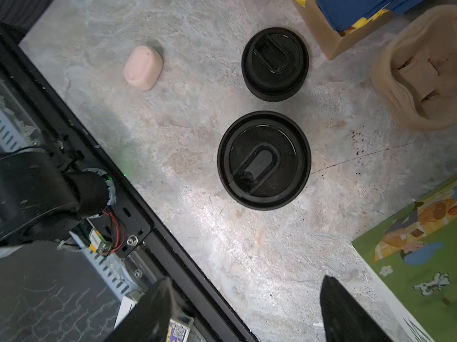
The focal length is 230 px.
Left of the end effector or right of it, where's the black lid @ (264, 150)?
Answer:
Right.
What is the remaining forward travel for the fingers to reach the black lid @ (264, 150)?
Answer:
124 millimeters.
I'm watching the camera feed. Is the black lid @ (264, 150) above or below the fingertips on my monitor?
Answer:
Above.
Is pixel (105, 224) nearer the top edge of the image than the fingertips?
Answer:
Yes.
